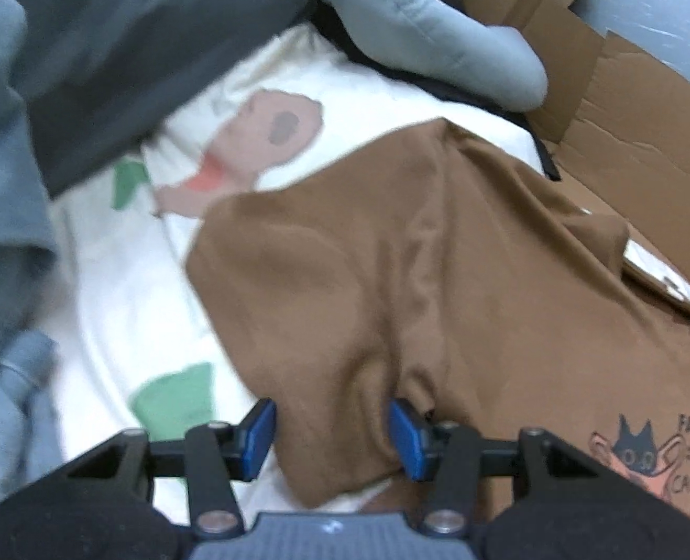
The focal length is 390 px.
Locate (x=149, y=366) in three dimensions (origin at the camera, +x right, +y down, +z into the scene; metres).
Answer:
(-0.101, 0.043, 0.180)

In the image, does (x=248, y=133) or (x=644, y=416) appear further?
(x=248, y=133)

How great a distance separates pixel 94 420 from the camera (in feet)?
0.51

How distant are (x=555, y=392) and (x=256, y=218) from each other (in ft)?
0.64

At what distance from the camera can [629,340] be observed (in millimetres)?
225

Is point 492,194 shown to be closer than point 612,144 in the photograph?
Yes

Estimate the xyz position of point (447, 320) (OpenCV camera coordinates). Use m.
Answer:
(0.053, 0.020, 0.196)

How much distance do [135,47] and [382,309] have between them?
0.25 m

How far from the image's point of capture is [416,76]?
0.977 feet

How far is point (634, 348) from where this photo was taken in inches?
8.72

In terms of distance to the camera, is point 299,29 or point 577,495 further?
point 299,29

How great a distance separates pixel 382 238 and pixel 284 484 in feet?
0.45

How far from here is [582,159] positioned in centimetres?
41.4

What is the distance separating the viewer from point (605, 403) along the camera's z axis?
0.19 meters

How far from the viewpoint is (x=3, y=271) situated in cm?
14.0

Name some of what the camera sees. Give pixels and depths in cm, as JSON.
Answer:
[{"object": "pillow", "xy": [439, 36], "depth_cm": 25.0}]

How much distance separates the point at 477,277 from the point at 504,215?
0.05m

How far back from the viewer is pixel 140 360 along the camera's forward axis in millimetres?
182
